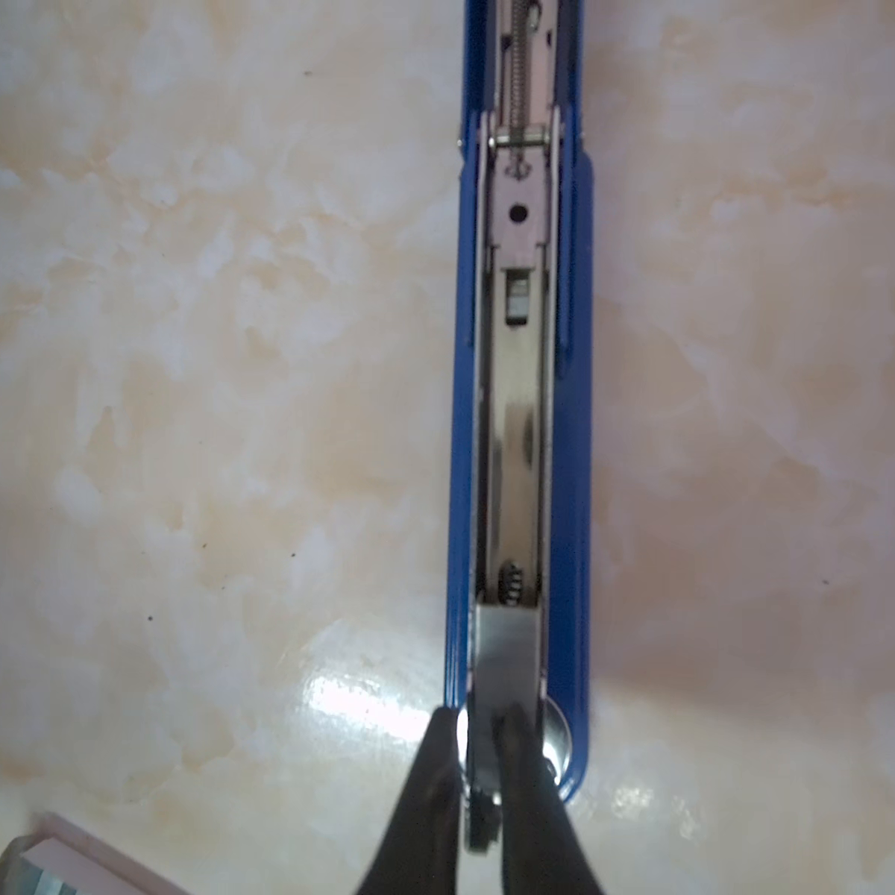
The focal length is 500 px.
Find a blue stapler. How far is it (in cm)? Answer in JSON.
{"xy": [516, 638], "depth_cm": 9.8}
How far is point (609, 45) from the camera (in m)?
0.122
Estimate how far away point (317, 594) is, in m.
0.139
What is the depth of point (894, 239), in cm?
11.3
